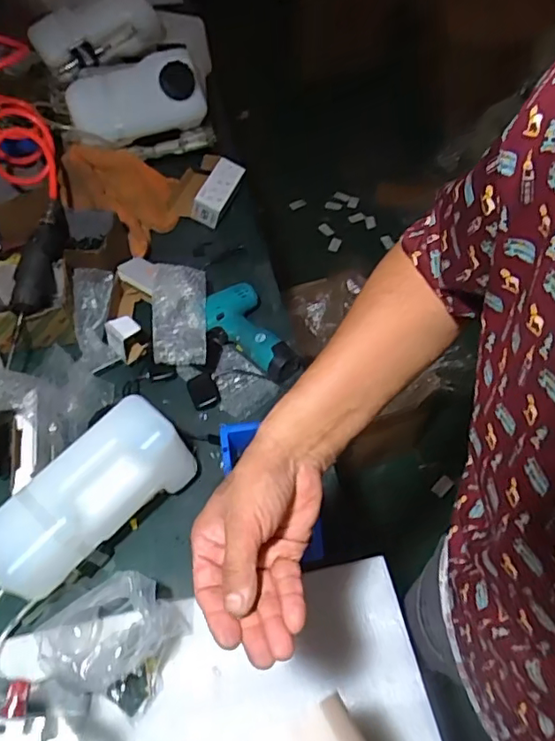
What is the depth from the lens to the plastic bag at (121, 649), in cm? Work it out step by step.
Edges: (52, 679), (172, 602)
Real span parallel to the image plane ≈ 16.2 cm
Apparent span = √((172 − 52)² + (679 − 602)²) = 143 px
Focal length ≈ 560 px
Depth = focal length × real span / apparent span = 560 × 16.2 / 143 = 63.4 cm
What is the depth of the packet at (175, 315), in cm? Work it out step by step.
Edges: (178, 265), (178, 366)
Real span parallel to the image plane ≈ 16.2 cm
Apparent span = 366 − 265 = 101 px
Depth = focal length × real span / apparent span = 560 × 16.2 / 101 = 89.8 cm
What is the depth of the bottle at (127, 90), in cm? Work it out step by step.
Edges: (70, 120), (201, 83)
Real span parallel to the image plane ≈ 26.7 cm
Apparent span = √((201 − 70)² + (120 − 83)²) = 136 px
Depth = focal length × real span / apparent span = 560 × 26.7 / 136 = 109.9 cm
